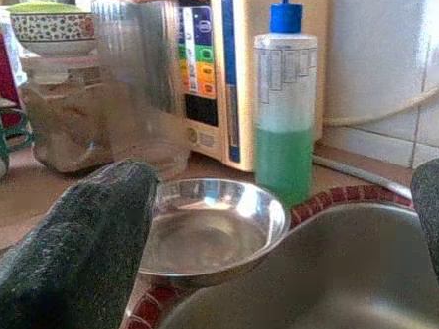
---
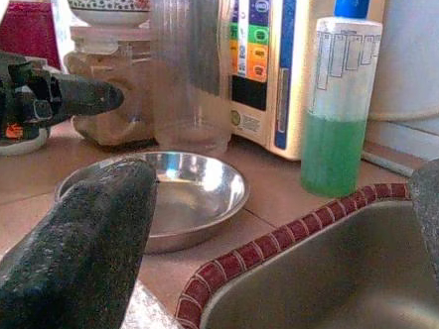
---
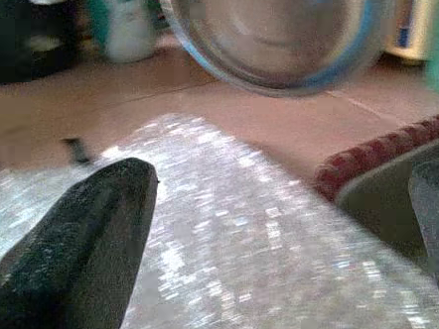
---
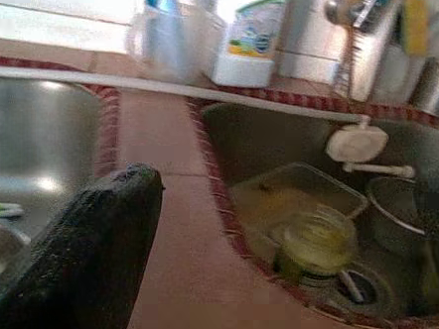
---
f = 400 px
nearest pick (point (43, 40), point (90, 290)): point (90, 290)
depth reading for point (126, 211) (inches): 3.1
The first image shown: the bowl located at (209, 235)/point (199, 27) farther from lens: point (199, 27)
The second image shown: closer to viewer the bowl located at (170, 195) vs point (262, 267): point (262, 267)
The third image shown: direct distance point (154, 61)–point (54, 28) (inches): 4.4
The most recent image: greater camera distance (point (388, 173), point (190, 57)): point (388, 173)
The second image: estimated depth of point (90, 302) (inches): 2.6
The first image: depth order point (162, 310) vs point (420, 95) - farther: point (420, 95)
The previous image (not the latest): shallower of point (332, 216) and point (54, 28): point (332, 216)
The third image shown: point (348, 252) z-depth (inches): 6.8
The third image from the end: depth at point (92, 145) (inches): 20.0
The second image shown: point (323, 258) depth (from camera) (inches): 14.7
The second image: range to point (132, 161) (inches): 3.9
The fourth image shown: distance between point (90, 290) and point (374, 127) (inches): 20.2
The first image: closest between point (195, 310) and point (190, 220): point (195, 310)
